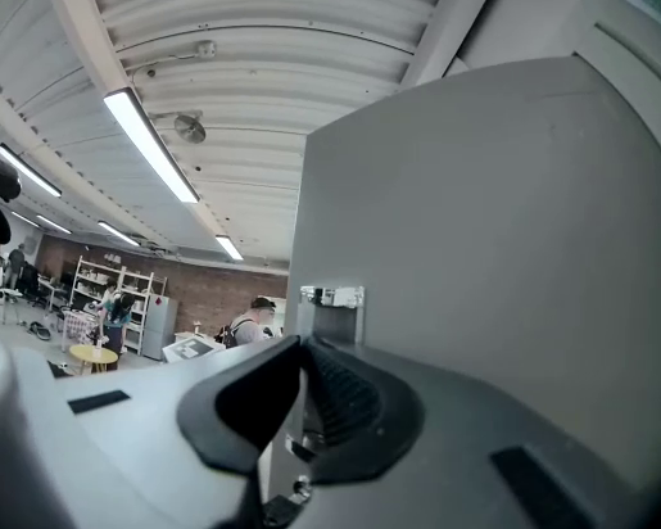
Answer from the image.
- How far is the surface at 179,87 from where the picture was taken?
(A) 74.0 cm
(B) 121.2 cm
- (A)
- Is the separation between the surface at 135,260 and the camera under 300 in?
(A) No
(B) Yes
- (B)
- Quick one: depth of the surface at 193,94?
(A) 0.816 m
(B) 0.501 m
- (A)
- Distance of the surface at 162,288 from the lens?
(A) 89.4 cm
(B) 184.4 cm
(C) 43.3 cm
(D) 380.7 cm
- (D)
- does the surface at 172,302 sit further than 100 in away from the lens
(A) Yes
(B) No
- (A)
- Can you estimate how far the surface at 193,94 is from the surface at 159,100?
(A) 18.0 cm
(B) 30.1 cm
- (B)
